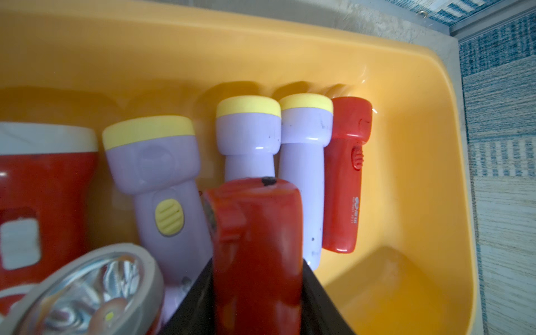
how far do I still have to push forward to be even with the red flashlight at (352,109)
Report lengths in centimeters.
8.8 cm
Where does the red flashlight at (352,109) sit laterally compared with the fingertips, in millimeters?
73 mm to the right
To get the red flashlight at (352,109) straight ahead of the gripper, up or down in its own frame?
up
